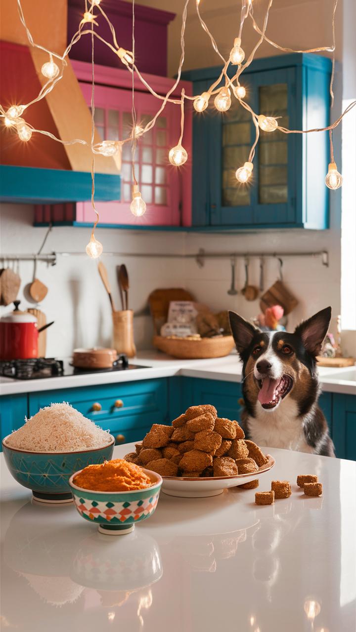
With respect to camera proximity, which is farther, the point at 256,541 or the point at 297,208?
the point at 297,208

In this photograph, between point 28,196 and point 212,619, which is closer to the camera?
point 212,619

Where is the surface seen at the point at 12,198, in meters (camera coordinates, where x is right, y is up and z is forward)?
(-0.75, 0.53, 3.46)

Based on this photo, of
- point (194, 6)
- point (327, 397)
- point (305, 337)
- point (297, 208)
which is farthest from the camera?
point (194, 6)

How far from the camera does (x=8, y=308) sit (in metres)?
3.73

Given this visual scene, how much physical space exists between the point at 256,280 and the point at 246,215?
457 mm

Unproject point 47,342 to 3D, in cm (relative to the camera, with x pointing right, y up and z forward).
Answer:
(-67, -14, 392)

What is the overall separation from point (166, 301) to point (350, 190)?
4.01ft

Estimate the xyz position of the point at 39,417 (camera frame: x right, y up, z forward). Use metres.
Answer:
(-0.29, -0.21, 1.58)

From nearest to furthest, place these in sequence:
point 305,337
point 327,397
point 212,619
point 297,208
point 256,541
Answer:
1. point 212,619
2. point 256,541
3. point 305,337
4. point 327,397
5. point 297,208

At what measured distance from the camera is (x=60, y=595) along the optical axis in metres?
1.12

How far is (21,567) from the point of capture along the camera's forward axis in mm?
1231

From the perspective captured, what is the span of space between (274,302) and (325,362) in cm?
57

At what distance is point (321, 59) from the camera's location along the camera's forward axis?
3740 mm

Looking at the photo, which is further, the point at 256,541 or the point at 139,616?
the point at 256,541

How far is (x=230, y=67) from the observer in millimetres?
3883

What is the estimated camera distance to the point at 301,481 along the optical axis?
5.49 ft

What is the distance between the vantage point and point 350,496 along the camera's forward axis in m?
1.62

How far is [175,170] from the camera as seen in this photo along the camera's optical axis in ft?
13.6

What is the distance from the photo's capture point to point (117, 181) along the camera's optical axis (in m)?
3.50

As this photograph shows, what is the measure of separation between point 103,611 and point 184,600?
12 centimetres

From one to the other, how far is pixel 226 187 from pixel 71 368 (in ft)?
4.17

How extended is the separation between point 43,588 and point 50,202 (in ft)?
8.84
